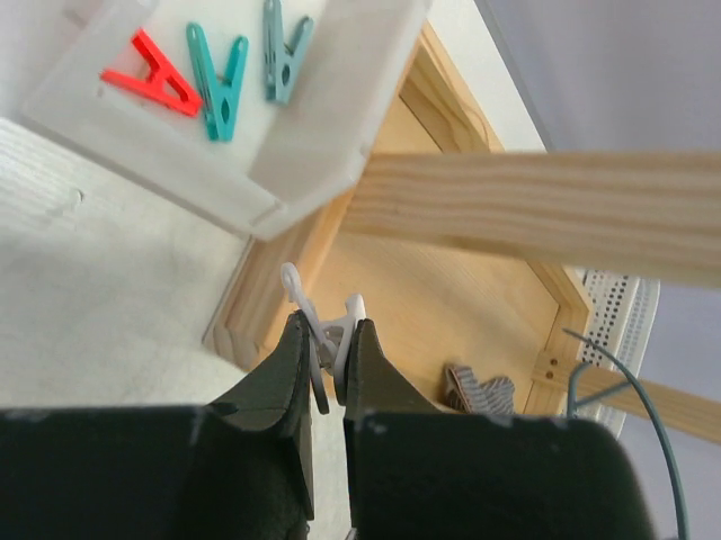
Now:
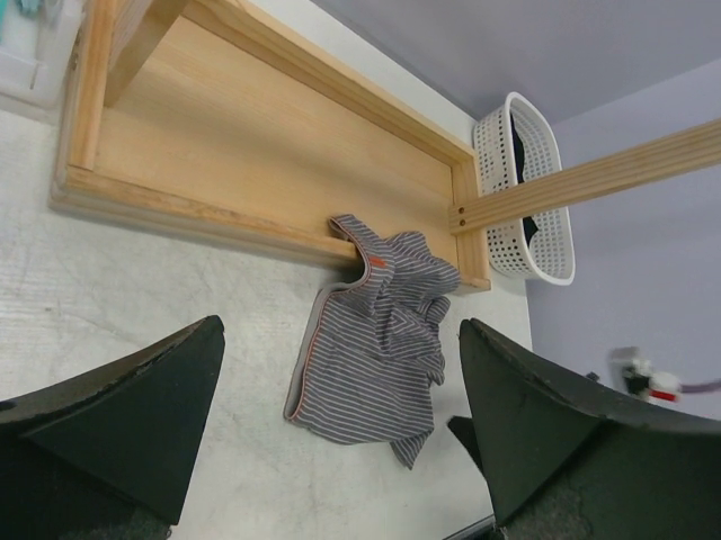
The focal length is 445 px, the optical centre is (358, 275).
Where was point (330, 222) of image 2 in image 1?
[447, 370]
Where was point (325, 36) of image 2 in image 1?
[520, 148]
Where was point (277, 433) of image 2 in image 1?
out of view
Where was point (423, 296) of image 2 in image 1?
hidden
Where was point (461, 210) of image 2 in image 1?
[553, 362]
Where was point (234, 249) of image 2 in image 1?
hidden
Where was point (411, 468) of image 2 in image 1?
out of view
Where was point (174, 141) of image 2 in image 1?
[350, 268]
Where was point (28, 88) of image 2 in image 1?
[247, 223]
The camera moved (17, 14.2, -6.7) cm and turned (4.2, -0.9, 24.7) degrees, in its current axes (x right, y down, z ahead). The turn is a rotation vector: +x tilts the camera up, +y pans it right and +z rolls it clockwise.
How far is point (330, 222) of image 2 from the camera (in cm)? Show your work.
In image 1: (447, 370)
Lens distortion: small
With the camera's turn undone = (447, 370) rotated by (-4.2, 0.9, -24.7) degrees = (495, 355)
Disparity in x = 495 - 330 = 165 px
Pixels from centre = 495 - 358 = 137 px
Depth = (focal length * move right - pixels from centre * move ahead) / disparity = (445 * 17 - 137 * (-6.7)) / 165 = (7565 - (-917.9)) / 165 = 8482.9 / 165 = 51.4 cm
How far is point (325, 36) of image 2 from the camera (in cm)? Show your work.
In image 1: (520, 148)
Lens distortion: small
With the camera's turn undone = (520, 148) rotated by (-4.2, 0.9, -24.7) degrees = (464, 125)
Disparity in x = 464 - 325 = 139 px
Pixels from centre = 464 - 358 = 106 px
Depth = (focal length * move right - pixels from centre * move ahead) / disparity = (445 * 17 - 106 * (-6.7)) / 139 = (7565 - (-710.2)) / 139 = 8275.2 / 139 = 59.5 cm
